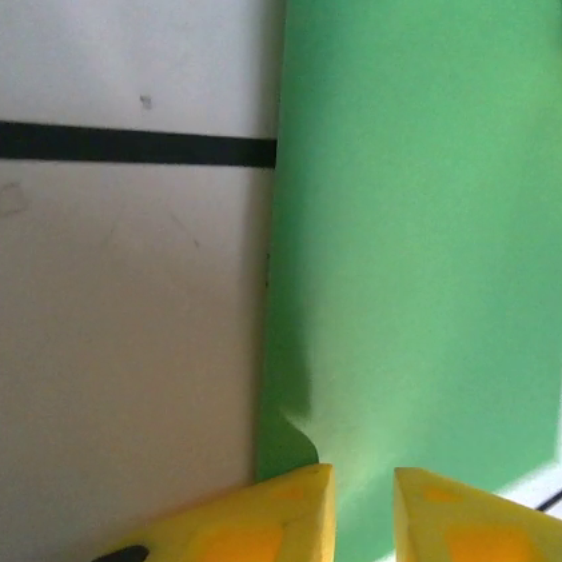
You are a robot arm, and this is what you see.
move to the green sheet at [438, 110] in tool frame ... right 0.5 inches, then up 2.4 inches, then forward 1.3 inches
